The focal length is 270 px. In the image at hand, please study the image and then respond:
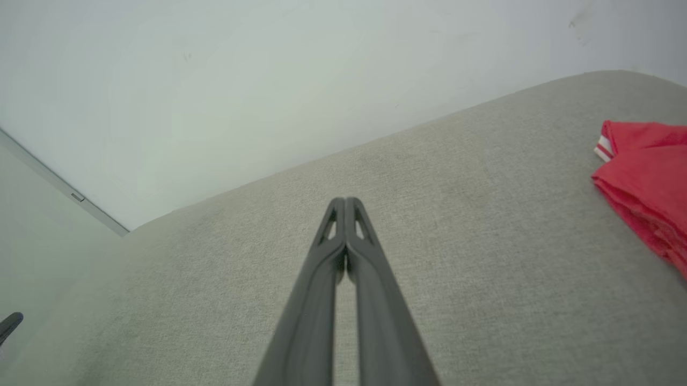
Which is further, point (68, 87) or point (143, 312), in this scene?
point (68, 87)

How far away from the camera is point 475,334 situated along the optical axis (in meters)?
0.176

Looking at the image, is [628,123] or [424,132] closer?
[628,123]

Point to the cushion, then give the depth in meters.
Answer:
(457,241), 0.230 meters

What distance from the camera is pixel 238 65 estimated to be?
56.6 cm

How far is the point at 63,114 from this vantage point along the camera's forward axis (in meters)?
0.670

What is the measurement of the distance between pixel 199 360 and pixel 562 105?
0.505m

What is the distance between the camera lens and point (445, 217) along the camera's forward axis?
25.4 cm

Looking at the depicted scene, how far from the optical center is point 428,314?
19.6 cm

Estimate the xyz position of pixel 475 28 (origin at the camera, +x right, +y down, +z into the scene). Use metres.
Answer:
(0.258, -0.309, 0.495)

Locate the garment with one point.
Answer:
(643, 171)

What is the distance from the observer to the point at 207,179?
30.19 inches

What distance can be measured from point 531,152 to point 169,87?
722 millimetres

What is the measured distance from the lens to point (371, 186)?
1.117 ft

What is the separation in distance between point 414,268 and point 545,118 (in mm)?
258

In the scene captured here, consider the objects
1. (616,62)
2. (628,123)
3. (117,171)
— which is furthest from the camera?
(117,171)

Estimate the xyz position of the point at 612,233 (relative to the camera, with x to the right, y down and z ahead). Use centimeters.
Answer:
(20.1, 3.4, 18.5)

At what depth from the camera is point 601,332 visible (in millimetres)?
149

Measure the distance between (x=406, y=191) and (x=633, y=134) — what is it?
0.204m
